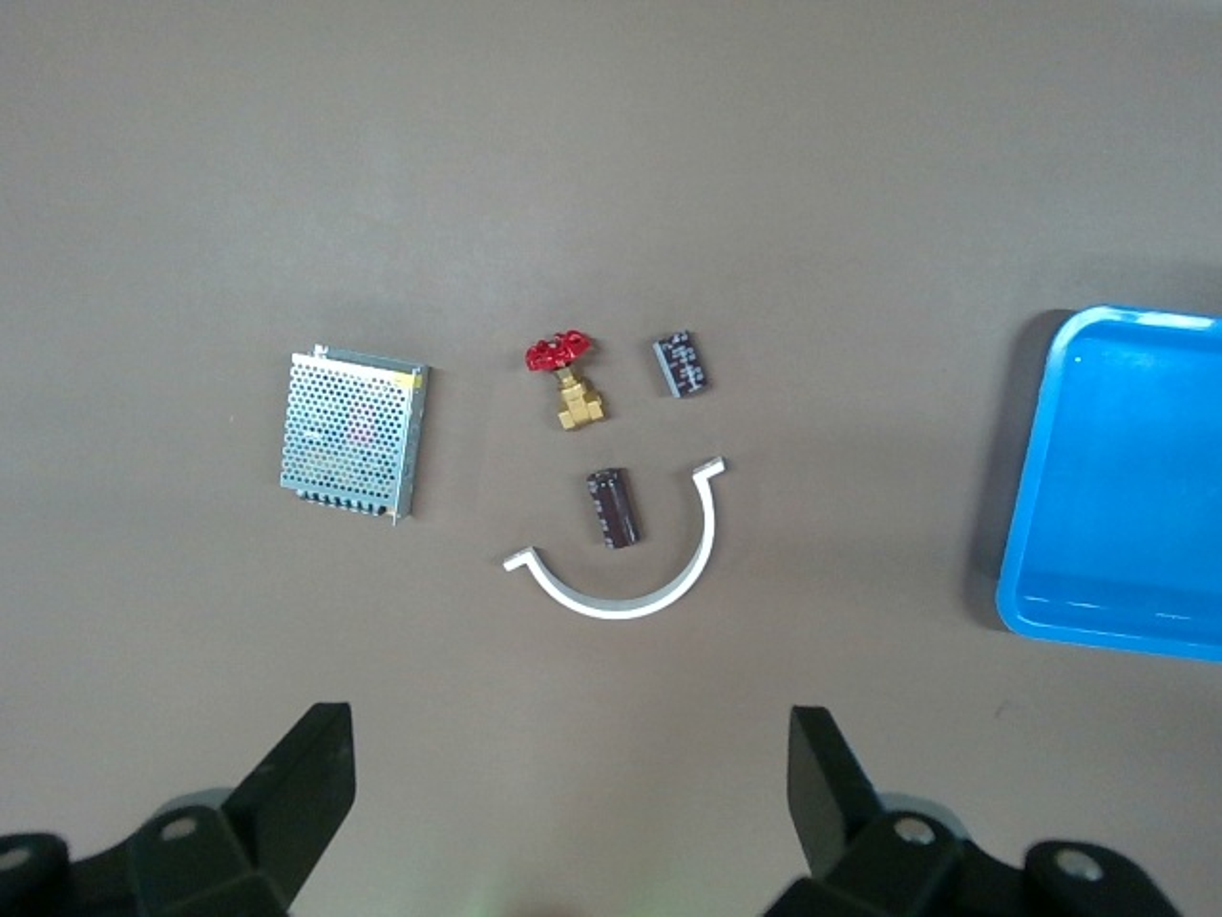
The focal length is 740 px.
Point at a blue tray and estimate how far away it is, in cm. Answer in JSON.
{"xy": [1114, 549], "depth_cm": 60.4}
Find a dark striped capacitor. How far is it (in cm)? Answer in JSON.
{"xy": [608, 486], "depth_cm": 59.9}
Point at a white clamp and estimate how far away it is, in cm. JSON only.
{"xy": [613, 610], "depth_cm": 62.4}
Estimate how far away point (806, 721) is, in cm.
14.3
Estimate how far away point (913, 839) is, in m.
0.102
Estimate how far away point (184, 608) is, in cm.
66.5
